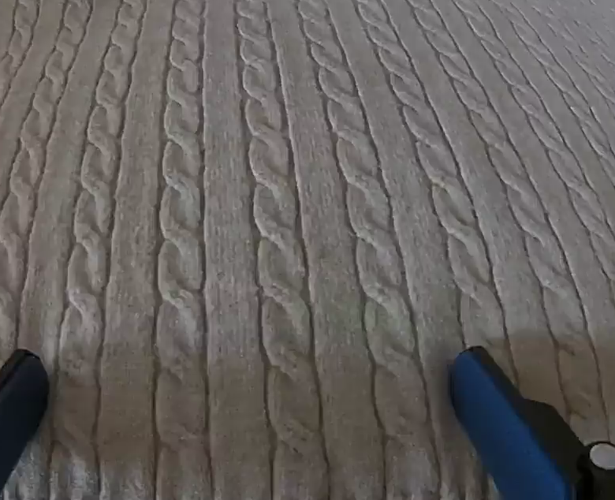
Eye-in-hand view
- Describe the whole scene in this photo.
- A greyish-beige knitted fabric fills almost the entire view, with raised, rope-like columns running away from the camera. Two blue and black gripper fingers reach in from the lower left and lower right. Nothing else is clearly visible on the fabric.
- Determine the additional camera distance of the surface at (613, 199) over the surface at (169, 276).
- 32 millimeters
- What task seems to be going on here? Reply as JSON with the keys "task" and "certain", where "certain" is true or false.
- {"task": "possibly approaching or handling a knitted fabric with an open gripper", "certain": false}
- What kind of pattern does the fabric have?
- Twisted cable-knit columns
